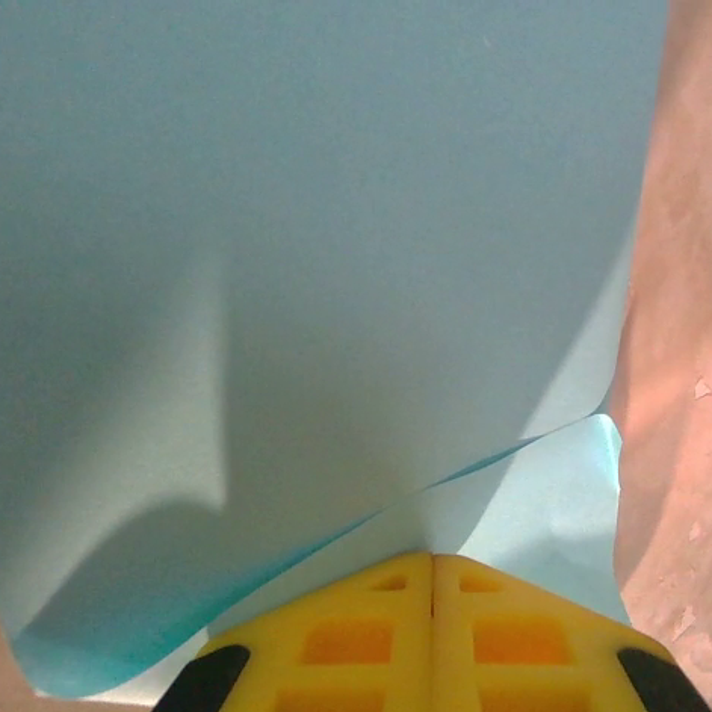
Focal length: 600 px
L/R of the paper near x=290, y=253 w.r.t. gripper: Left.
